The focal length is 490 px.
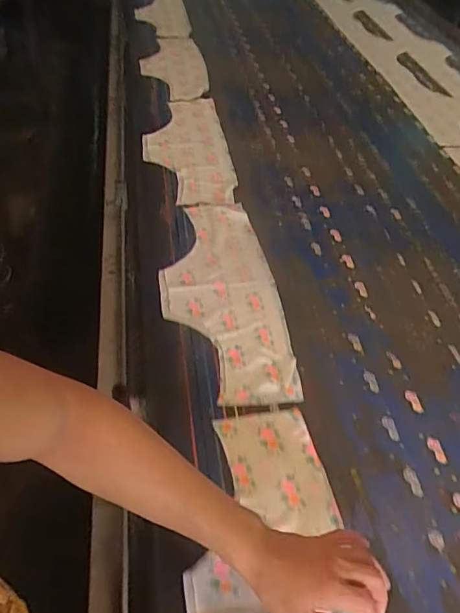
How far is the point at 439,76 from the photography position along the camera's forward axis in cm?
193.6

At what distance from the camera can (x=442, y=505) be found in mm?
610

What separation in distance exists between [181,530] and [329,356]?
15.02 inches

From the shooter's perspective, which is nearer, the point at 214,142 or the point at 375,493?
the point at 375,493

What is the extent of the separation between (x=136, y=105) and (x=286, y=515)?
1.082 meters

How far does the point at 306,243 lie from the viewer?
972mm

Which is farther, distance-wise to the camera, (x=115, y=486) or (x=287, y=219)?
(x=287, y=219)

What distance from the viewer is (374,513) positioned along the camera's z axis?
23.45 inches

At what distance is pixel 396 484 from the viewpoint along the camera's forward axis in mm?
623

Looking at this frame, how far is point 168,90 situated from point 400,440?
1109 millimetres

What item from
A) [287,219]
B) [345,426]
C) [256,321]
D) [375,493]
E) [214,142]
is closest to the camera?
[375,493]

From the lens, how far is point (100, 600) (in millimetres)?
515

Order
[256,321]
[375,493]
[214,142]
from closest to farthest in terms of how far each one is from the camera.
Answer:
[375,493] < [256,321] < [214,142]

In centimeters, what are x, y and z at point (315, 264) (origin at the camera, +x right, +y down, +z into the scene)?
(16.0, -7.9, 92.3)

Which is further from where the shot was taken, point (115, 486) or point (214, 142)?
point (214, 142)

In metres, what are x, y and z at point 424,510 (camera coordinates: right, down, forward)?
(0.237, 0.249, 0.602)

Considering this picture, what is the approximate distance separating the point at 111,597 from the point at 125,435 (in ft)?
0.619

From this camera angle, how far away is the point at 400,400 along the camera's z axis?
2.363 feet

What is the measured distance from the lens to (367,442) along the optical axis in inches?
26.15

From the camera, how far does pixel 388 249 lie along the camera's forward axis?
0.971 metres

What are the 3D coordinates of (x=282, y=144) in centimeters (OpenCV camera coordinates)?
(12.6, -39.0, 119.0)

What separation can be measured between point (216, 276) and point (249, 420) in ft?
0.937

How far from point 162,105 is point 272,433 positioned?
948 mm
